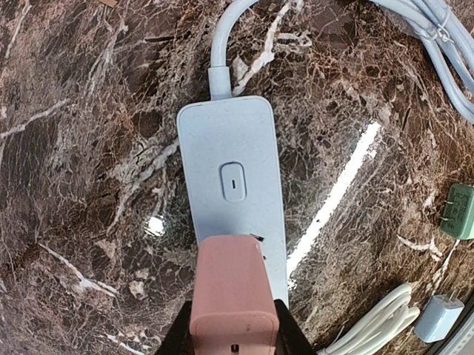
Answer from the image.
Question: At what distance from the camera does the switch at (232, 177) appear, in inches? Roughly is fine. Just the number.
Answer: 4

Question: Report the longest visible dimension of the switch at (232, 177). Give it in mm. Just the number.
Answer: 18

